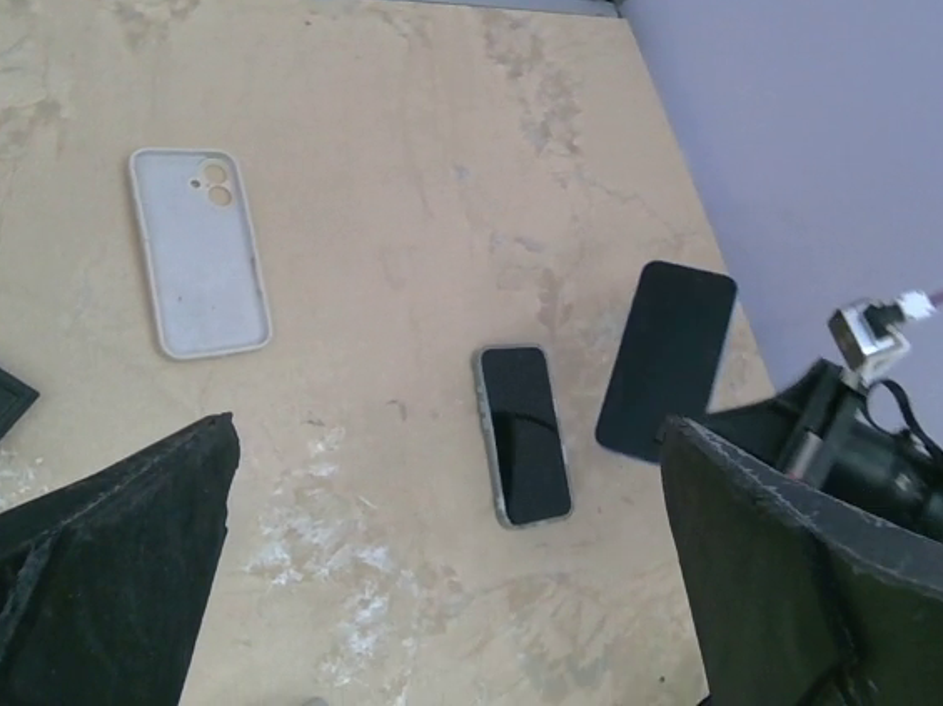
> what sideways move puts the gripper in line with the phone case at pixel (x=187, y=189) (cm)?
left by 20.3
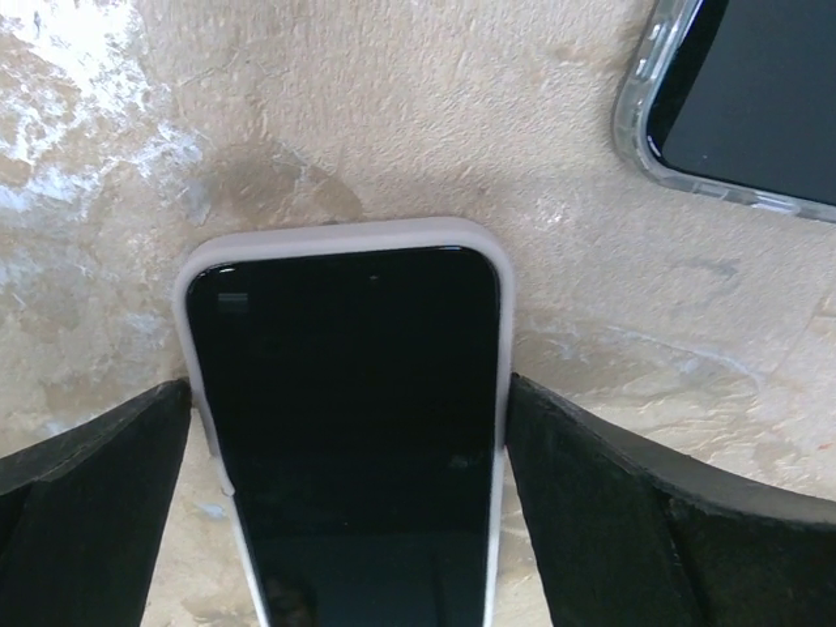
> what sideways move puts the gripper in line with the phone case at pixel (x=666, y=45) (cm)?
right by 6.1
